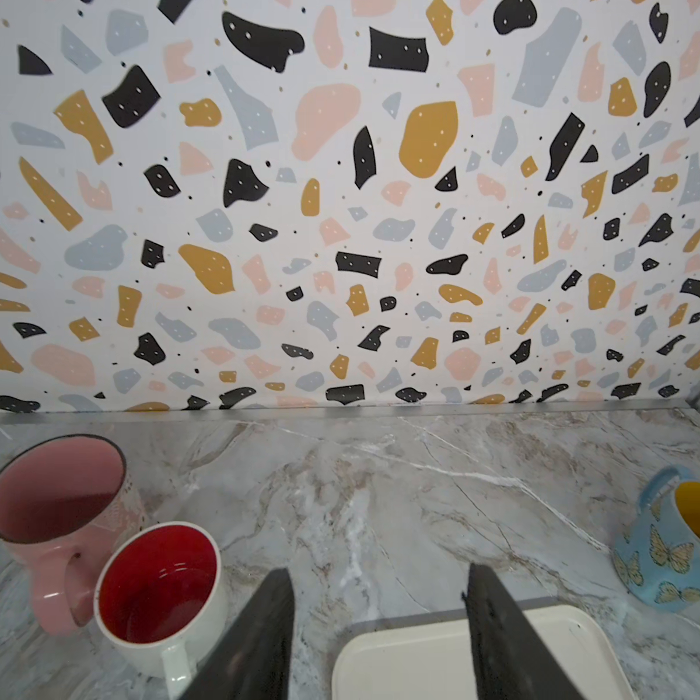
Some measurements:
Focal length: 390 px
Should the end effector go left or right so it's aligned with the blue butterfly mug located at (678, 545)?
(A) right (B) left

(A) right

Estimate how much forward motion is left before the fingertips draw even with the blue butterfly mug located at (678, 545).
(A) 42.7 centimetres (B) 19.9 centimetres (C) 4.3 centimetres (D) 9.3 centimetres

(B) 19.9 centimetres

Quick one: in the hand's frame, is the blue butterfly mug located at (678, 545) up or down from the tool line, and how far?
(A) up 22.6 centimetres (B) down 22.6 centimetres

(B) down 22.6 centimetres

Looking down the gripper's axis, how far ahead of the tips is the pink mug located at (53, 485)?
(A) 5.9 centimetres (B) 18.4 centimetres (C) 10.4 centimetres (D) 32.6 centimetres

(B) 18.4 centimetres

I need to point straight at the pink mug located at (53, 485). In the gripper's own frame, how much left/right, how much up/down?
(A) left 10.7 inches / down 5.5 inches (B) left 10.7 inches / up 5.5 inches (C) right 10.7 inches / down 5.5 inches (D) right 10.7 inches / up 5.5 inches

(A) left 10.7 inches / down 5.5 inches

